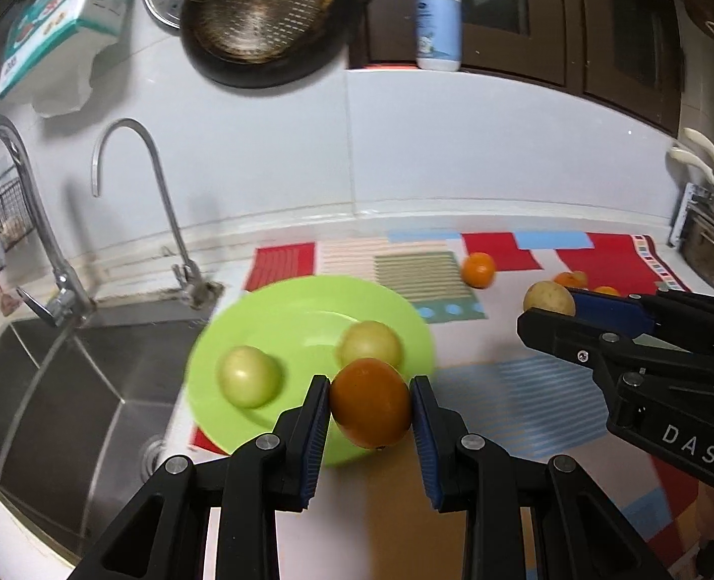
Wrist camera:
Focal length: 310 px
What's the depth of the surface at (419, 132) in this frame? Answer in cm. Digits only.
36.5
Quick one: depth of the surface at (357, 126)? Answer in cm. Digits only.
35.9
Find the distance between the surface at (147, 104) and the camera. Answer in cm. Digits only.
30.3
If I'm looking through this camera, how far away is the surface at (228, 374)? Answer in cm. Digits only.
21.2
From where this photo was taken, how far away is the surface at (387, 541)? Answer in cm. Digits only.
14.3
